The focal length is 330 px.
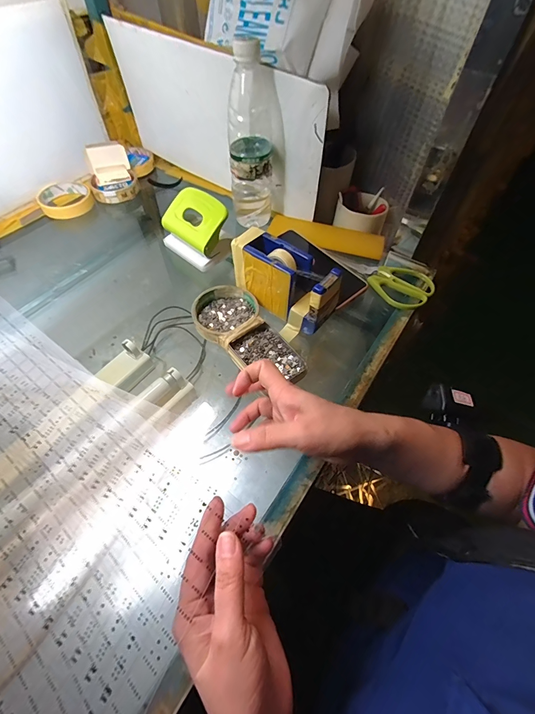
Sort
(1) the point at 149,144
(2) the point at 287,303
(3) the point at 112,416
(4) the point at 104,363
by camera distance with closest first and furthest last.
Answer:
1. (3) the point at 112,416
2. (2) the point at 287,303
3. (4) the point at 104,363
4. (1) the point at 149,144

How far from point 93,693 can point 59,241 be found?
700 mm

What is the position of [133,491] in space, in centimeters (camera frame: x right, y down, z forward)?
(-11.4, 11.4, 27.7)

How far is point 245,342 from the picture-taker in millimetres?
405

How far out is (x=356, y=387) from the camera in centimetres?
38.6

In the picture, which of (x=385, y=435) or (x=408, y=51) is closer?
(x=385, y=435)

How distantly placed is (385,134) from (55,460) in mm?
621

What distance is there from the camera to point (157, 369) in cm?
59.4

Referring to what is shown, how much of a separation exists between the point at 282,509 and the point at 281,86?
51.2cm

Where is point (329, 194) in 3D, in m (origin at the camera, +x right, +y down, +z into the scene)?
(0.104, -0.271, 0.546)

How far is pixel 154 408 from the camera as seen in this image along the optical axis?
31.7cm

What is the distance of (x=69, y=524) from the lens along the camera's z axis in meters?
0.282

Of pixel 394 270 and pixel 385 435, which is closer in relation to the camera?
pixel 385 435

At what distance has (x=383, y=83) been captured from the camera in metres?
0.471

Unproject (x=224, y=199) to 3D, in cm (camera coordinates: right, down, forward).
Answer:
(-8.4, -30.4, 63.1)

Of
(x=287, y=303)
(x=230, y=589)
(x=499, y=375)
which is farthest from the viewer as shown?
(x=499, y=375)

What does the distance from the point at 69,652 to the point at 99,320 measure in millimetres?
552

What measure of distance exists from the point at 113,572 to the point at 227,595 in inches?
3.77

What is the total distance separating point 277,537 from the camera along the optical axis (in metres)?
0.293

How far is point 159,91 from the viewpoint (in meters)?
0.567

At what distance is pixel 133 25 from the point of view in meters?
0.507

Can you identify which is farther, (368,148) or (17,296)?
(17,296)

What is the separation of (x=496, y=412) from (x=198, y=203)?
5.640 feet
